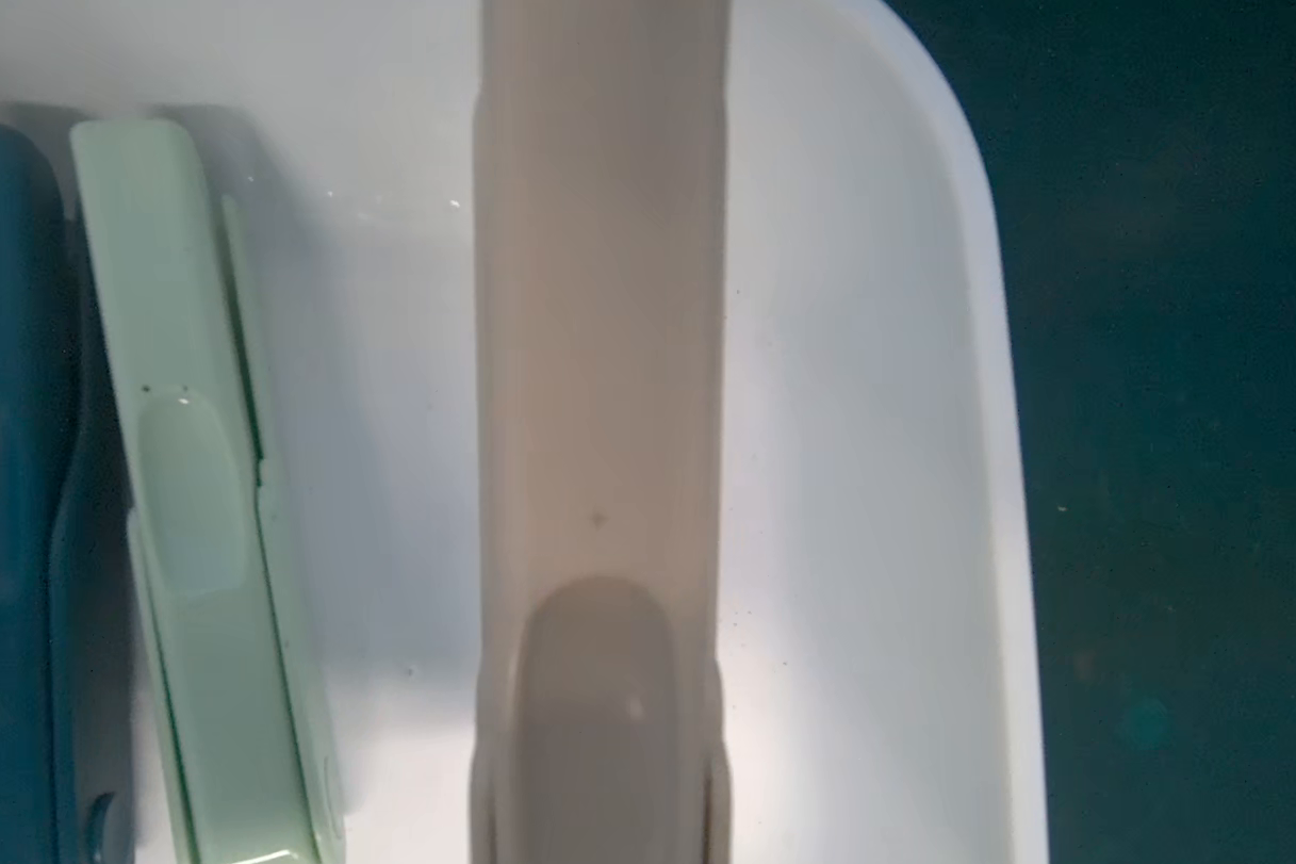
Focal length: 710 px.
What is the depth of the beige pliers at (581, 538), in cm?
6.0
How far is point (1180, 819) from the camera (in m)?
0.22
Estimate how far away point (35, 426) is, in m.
0.12
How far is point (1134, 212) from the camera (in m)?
0.23
